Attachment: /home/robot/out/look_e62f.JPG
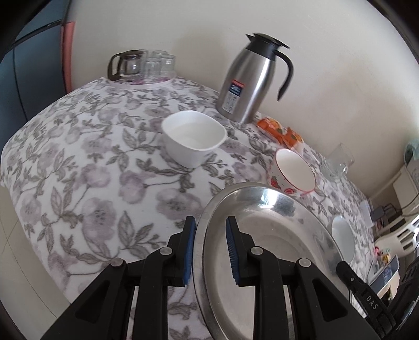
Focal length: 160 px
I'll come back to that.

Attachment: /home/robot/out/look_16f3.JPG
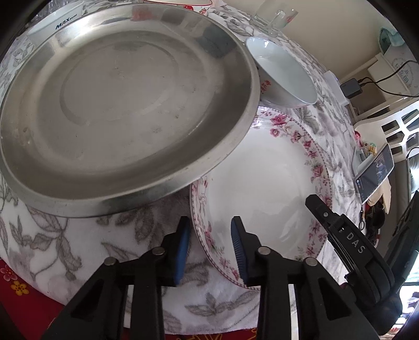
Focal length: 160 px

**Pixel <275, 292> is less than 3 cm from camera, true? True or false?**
false

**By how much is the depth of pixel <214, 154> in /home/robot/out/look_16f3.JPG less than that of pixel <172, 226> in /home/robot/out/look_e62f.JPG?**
14.7 cm

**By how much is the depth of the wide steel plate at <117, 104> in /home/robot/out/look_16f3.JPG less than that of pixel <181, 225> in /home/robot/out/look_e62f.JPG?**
13.5 cm

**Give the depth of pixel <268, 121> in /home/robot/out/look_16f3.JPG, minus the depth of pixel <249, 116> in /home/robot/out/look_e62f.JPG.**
-28.2 cm

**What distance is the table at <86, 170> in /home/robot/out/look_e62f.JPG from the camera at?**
23.2 cm

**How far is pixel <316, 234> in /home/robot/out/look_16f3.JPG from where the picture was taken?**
15.5 cm

